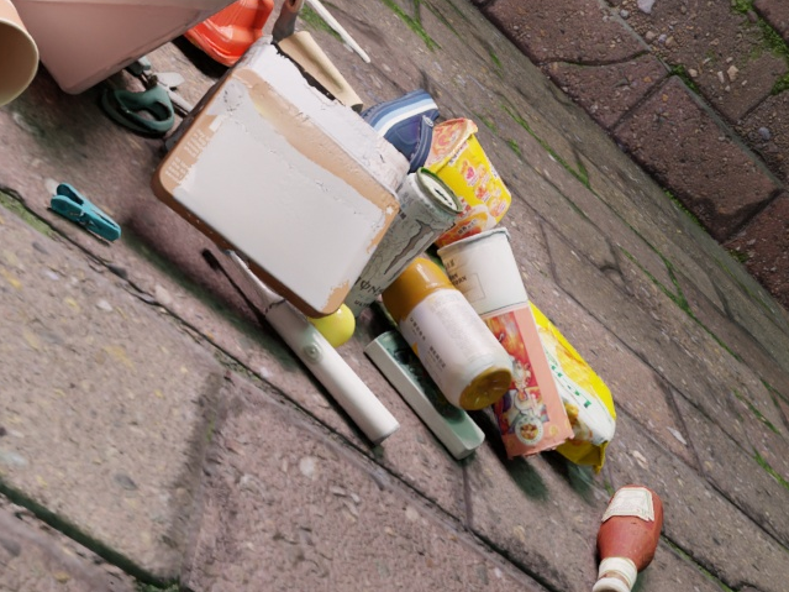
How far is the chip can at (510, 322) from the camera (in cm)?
109.4
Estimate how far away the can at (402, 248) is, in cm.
102.8
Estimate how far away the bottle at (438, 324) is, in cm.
105.2
